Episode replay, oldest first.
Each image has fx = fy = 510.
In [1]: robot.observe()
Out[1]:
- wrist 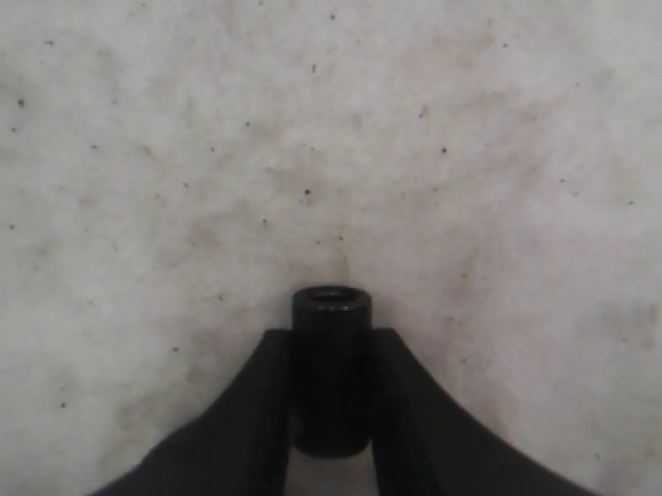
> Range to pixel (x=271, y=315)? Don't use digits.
Twelve centimetres.
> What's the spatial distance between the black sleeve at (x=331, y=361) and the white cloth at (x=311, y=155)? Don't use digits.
Five centimetres.
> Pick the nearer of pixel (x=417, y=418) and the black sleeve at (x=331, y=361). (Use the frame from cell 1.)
Pixel (x=417, y=418).
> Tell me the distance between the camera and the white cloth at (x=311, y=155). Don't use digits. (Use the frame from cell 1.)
Twelve centimetres.
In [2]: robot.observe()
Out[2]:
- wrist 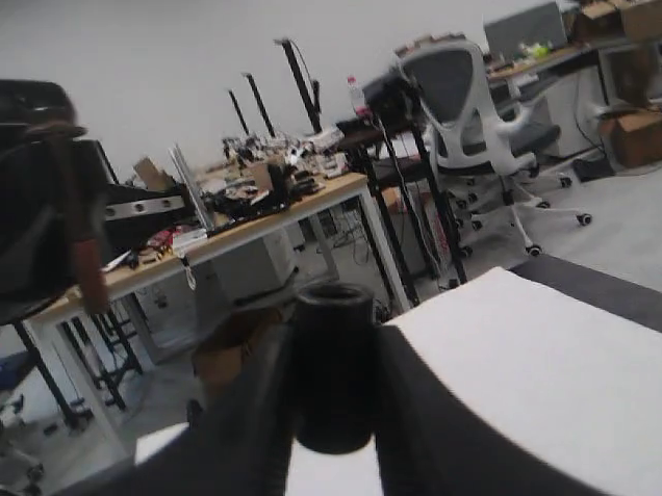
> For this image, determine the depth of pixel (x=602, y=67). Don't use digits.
Three hundred twenty-two centimetres.
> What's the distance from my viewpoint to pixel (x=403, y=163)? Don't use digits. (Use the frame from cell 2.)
Two hundred twenty centimetres.
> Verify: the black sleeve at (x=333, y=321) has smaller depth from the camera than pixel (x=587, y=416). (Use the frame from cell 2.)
Yes.
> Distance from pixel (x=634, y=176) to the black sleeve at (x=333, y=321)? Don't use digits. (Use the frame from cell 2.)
Three hundred seventeen centimetres.
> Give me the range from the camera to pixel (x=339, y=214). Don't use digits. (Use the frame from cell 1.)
Twelve centimetres.
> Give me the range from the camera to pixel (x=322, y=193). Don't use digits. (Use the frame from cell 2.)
One hundred eighty centimetres.
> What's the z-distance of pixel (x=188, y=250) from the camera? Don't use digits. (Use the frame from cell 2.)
One hundred seventy-four centimetres.
